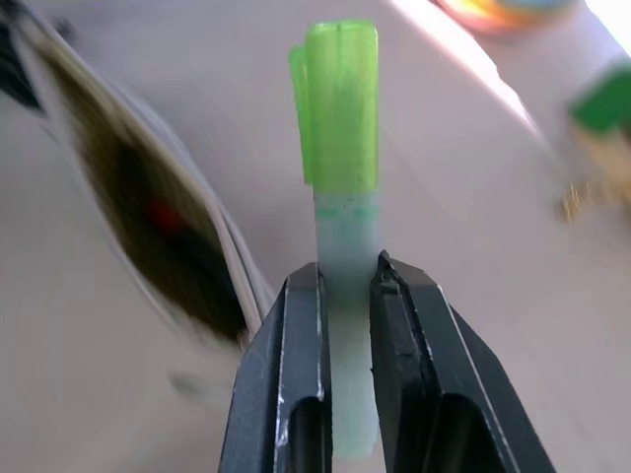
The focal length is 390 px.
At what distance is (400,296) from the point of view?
0.255 feet

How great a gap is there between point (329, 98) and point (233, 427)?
68mm

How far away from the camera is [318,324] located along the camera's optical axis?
0.067m

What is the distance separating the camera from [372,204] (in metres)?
0.090

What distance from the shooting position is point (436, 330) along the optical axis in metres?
0.065

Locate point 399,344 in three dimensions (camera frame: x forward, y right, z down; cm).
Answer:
(6.4, 1.5, 1.8)

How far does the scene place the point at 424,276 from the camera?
0.273ft

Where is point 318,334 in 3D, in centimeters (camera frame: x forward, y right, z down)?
(6.5, 0.2, 1.6)

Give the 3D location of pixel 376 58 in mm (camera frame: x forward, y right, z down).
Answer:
(89, 15, -41)

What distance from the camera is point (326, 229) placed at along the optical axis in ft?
0.298

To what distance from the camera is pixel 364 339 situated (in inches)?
3.79

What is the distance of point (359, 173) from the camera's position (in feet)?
0.291

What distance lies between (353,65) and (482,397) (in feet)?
0.228

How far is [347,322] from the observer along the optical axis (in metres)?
0.095
